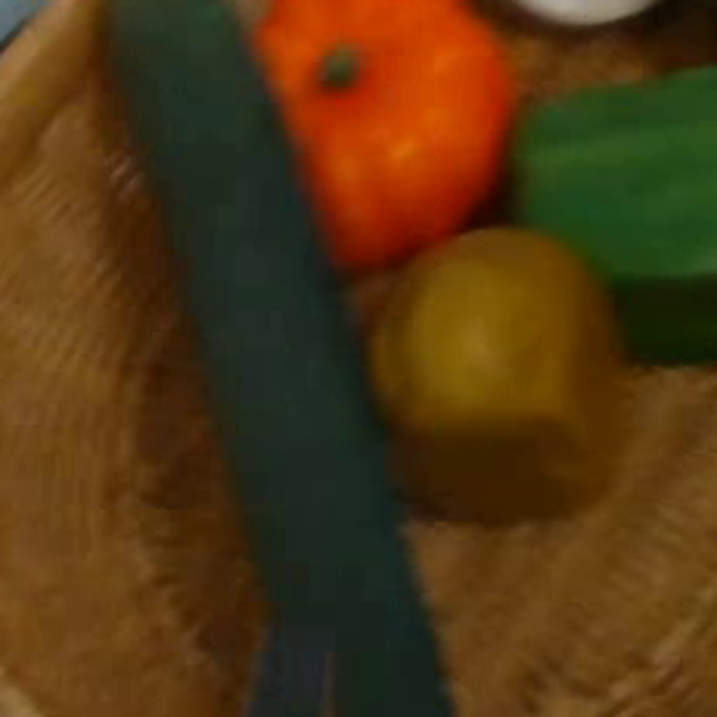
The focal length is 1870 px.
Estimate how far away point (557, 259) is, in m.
0.43
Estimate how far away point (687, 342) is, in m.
0.50
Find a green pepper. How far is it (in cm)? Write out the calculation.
Position in the image: (684, 203)
Edge pixels: (651, 82), (707, 362)
Apparent size = sqrt((707 - 651)^2 + (362 - 82)^2) = 286 px
Physical size ≈ 7.6 cm
Depth = focal length * physical size / apparent size = 1870 * 7.6 / 286 = 49.7 cm
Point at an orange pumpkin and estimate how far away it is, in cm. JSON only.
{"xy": [389, 94], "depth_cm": 48.3}
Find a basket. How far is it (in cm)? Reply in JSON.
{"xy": [63, 516], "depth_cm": 49.3}
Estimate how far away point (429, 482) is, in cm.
45.6
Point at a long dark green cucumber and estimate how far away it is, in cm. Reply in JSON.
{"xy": [249, 330], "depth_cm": 42.2}
